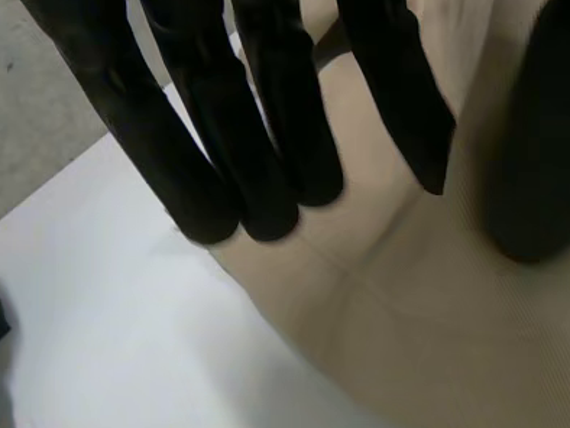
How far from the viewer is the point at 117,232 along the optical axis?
1.245ft

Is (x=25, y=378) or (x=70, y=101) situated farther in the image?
(x=70, y=101)

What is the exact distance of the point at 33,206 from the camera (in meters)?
0.557

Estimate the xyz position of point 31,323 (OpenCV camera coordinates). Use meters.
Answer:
(-0.145, 0.064, 0.343)

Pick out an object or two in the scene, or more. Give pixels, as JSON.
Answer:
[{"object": "beige cloth", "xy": [514, 356]}]

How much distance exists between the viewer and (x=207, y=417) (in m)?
0.202

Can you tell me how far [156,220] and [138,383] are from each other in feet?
0.462

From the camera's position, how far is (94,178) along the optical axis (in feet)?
1.674

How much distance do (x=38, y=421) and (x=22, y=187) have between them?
40.1 cm

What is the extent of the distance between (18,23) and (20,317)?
33.9cm

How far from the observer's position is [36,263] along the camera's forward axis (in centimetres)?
41.8

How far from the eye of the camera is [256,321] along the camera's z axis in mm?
229

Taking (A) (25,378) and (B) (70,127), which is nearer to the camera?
(A) (25,378)

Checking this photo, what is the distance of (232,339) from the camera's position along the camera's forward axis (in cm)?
23.0

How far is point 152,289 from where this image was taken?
0.983ft

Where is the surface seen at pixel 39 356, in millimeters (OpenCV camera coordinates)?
(-127, 75, 308)

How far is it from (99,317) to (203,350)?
0.315 feet
